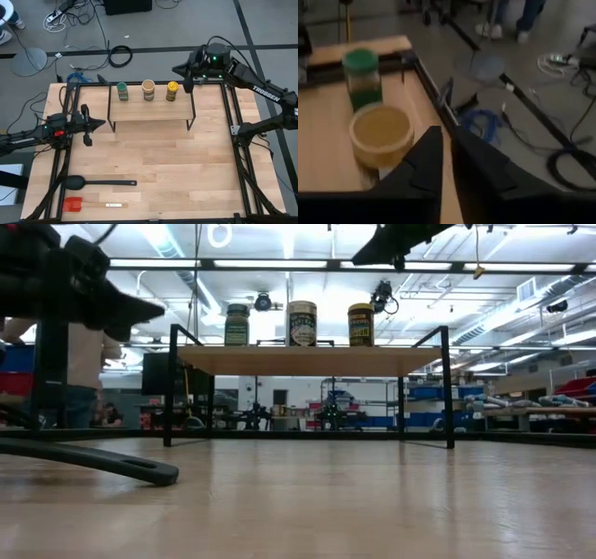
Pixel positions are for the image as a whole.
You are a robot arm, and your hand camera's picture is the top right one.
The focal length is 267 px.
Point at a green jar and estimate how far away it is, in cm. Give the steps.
Pixel: (364, 77)
Edge pixels: (347, 81), (378, 75)
Span in the image = sqrt((378 - 347)^2 + (81 - 75)^2) = 32 px
Real span: about 3.9 cm
Depth = focal length * real span / span in the image = 267 * 3.9 / 32 = 32.5 cm
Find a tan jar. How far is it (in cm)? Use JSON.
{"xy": [381, 132], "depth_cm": 25.2}
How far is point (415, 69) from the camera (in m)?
0.72
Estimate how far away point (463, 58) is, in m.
2.17
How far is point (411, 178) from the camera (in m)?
0.06
